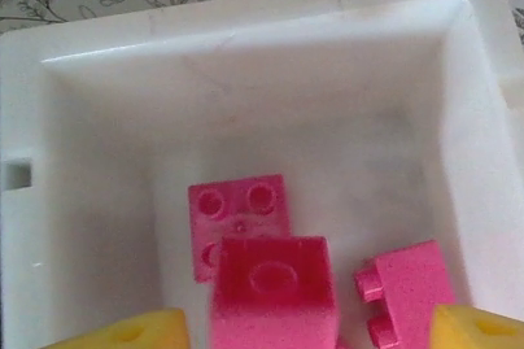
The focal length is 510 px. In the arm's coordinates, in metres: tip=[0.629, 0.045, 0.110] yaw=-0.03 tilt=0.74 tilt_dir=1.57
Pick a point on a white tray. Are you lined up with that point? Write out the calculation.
White tray: pixel (494, 165)
Going straight down, the gripper lands at: (314, 314)
Error right in the picture ≈ 0.045 m
Error up in the picture ≈ 0.035 m
Picture right, in the arm's axes = (cos(yaw), sin(yaw)) = (cos(-0.03), sin(-0.03)) = (1.000, -0.030)
Picture up, in the arm's axes = (-sin(yaw), cos(yaw)) = (0.030, 1.000)
Move = error right × picture right + error up × picture up = 0.045 × (1.000, -0.030) + 0.035 × (0.030, 1.000) = (0.046, 0.034) m
New position = tip + move = (0.629, 0.045) + (0.046, 0.034) = (0.675, 0.079) m
Distance to move = √(0.046² + 0.034²) = 0.057 m
Lined up (within 0.02 m)? 0.057 ≥ 0.02, so no
